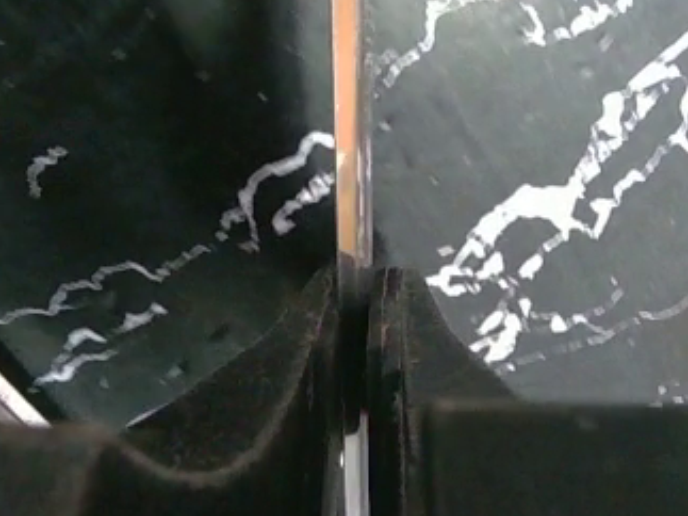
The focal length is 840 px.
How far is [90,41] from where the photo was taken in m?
0.12

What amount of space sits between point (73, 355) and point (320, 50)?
6.9 centimetres

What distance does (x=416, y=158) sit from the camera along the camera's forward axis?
0.480ft

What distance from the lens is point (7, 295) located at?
143 mm

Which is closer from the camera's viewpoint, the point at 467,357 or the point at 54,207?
the point at 467,357

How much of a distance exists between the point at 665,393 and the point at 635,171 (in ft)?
0.22

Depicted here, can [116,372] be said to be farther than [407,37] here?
Yes

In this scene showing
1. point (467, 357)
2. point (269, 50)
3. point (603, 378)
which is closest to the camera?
point (467, 357)

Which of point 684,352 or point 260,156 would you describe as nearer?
point 260,156

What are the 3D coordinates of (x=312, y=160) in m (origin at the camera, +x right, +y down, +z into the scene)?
(-0.005, -0.017, 0.142)

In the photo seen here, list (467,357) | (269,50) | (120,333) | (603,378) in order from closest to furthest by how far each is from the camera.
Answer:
1. (467,357)
2. (269,50)
3. (120,333)
4. (603,378)

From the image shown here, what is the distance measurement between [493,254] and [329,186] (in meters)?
0.04

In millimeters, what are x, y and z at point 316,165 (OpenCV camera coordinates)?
(-5, -16, 143)

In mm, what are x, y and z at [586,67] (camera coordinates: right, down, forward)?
(43, -34, 144)

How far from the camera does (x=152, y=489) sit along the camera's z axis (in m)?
0.04

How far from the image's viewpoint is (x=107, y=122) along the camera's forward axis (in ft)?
0.43

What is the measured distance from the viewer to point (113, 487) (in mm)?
38

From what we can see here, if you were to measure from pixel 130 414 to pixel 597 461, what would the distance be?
14.1 cm

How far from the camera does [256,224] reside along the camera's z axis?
146 mm

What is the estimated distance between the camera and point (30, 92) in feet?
0.41

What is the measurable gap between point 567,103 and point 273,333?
0.07m

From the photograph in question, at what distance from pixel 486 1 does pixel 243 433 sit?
0.09 m

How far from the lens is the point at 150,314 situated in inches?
5.97
